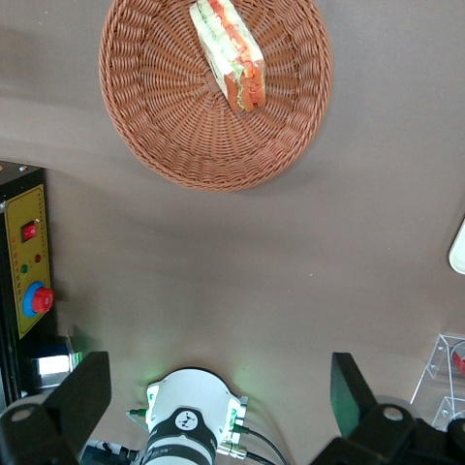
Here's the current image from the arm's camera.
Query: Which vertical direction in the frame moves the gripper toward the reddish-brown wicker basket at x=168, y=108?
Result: up
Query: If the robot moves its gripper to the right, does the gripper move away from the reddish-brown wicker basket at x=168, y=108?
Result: yep
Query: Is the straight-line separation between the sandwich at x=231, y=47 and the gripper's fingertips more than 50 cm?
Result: nope
